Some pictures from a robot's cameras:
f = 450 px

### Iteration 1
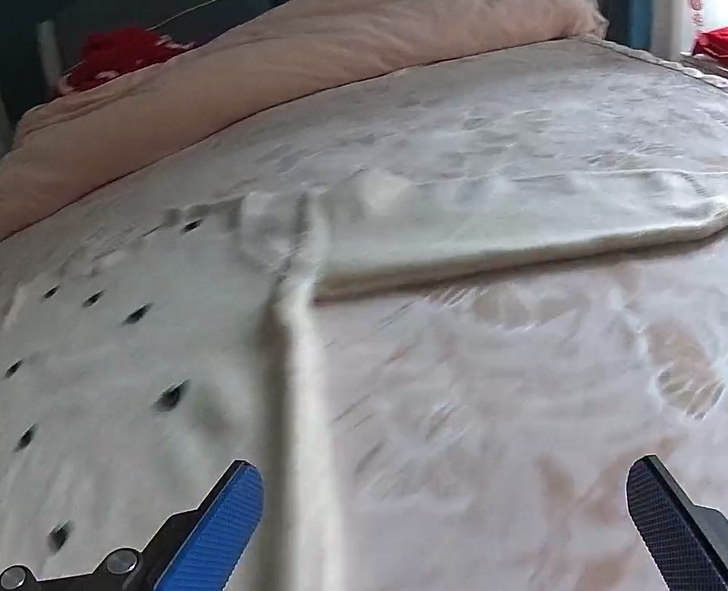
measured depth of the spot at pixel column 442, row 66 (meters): 0.936

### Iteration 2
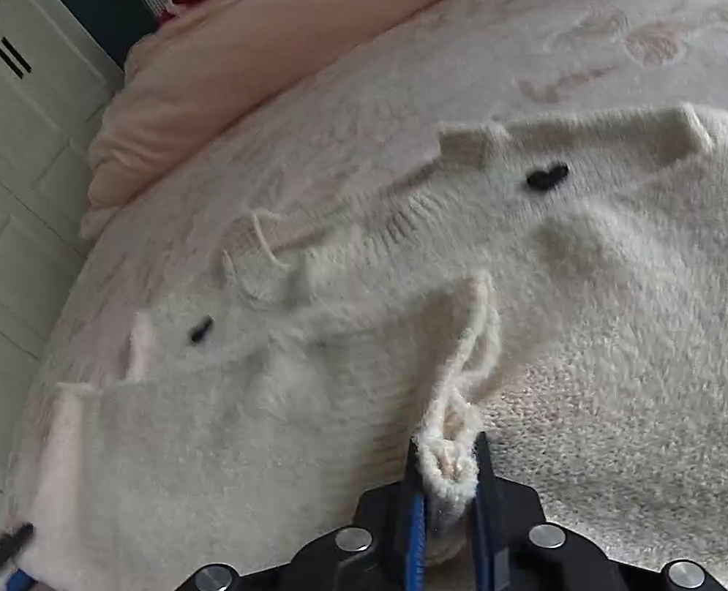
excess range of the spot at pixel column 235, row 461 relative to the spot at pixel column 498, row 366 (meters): 0.047
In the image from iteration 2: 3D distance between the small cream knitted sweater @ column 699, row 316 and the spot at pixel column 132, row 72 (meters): 1.248
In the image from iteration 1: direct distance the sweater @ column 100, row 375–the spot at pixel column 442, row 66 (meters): 0.926

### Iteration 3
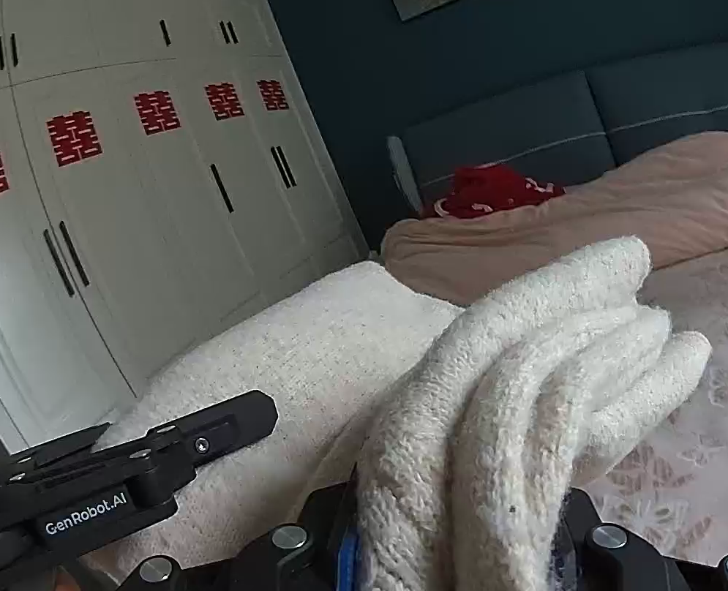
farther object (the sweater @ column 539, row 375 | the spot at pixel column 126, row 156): spot at pixel column 126, row 156
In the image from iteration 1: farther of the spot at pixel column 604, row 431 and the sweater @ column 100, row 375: sweater @ column 100, row 375
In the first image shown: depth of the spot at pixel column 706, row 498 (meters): 0.143
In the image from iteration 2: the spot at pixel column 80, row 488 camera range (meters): 0.270
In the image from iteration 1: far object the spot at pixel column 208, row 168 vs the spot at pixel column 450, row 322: spot at pixel column 208, row 168
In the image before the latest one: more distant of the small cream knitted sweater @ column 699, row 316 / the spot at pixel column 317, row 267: spot at pixel column 317, row 267
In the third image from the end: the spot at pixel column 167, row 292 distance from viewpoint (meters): 0.389
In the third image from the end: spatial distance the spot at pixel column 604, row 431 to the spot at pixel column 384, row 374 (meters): 0.122
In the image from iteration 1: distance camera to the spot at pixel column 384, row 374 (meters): 0.251
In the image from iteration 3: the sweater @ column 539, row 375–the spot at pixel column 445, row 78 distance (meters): 2.154
